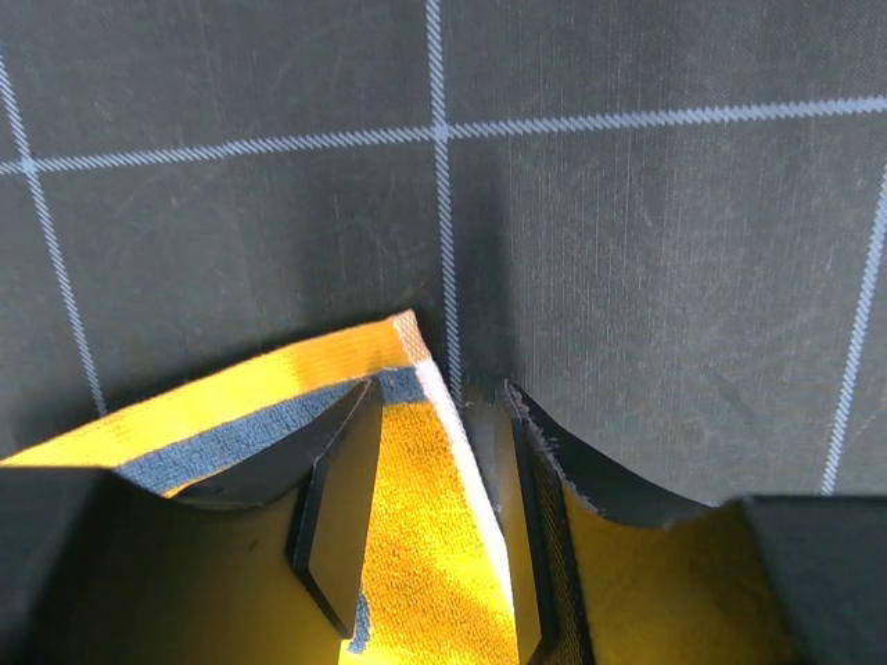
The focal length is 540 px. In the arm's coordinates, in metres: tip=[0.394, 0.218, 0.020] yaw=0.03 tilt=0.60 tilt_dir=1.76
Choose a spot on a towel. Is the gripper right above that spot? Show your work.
Towel: at (435, 589)
Going straight down, the gripper lands at: (435, 397)
Offset right in the image: about 0.000 m
Offset up in the image: about -0.065 m
Image right, in the arm's axes = (cos(yaw), sin(yaw)) = (cos(0.03), sin(0.03)) = (1.000, 0.030)
Image up, in the arm's axes = (-sin(yaw), cos(yaw)) = (-0.030, 1.000)
Move = offset right * image right + offset up * image up = 0.000 * (1.000, 0.030) + (-0.065) * (-0.030, 1.000) = (0.002, -0.065) m
Target = tip + move = (0.394, 0.218) + (0.002, -0.065) = (0.396, 0.153) m
Distance to move = sqrt(0.002^2 + (-0.065)^2) = 0.065 m
Lined up (within 0.02 m)? 0.065 >= 0.02, so no
